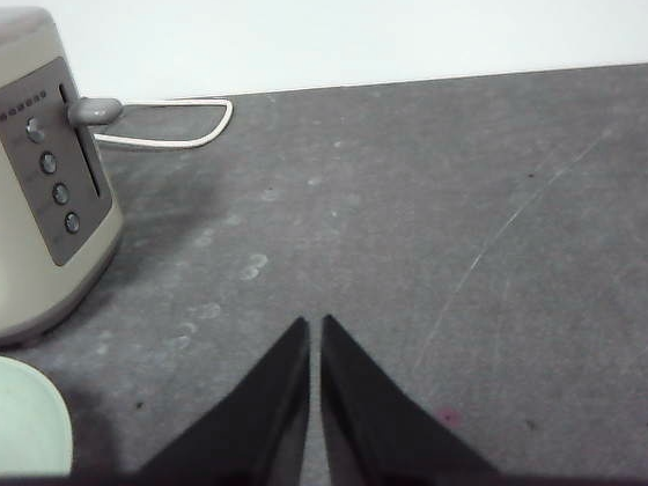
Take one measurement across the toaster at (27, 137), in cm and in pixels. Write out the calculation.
True size: about 19.9 cm
Edge pixels: (27, 7), (27, 337)
Apparent size = 337 - 7 = 330 px
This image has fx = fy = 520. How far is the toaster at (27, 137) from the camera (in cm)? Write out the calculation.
Depth = focal length * true size / apparent size = 520 * 19.9 / 330 = 31.4 cm
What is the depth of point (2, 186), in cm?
28.7
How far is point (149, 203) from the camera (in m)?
0.487
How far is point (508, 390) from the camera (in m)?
0.263
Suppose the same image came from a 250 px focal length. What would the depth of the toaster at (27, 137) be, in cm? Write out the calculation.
Depth = focal length * true size / apparent size = 250 * 19.9 / 330 = 15.1 cm
